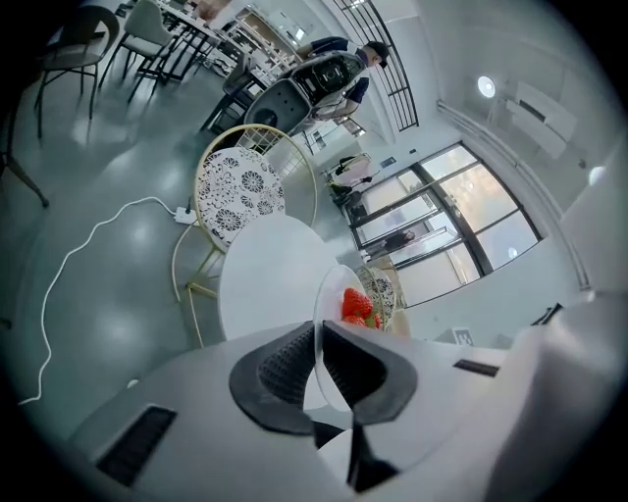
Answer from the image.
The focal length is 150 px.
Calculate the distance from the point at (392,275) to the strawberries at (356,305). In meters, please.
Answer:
About 2.826 meters.
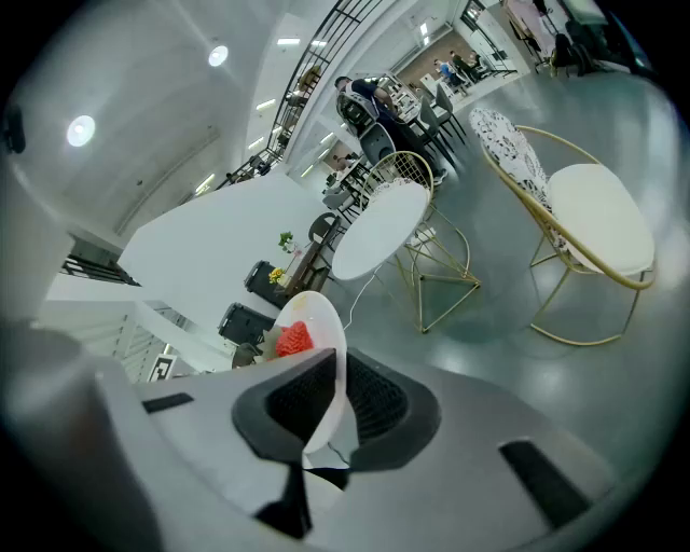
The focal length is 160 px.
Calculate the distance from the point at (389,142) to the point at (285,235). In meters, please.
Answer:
About 1.416 meters.
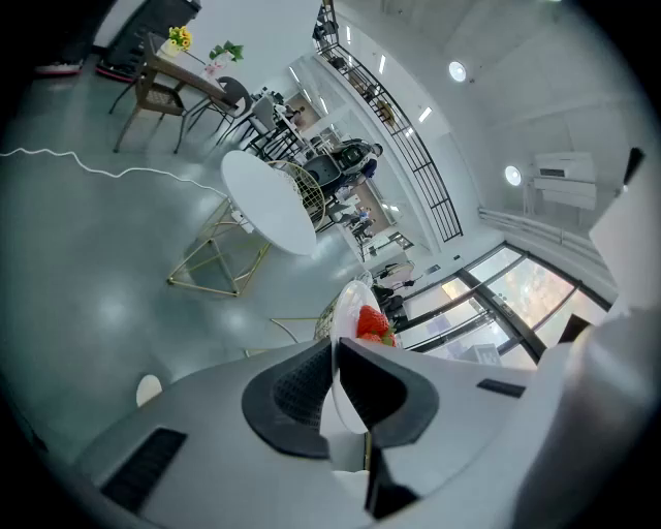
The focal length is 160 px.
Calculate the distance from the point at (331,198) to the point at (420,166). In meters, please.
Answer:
About 4.008 meters.
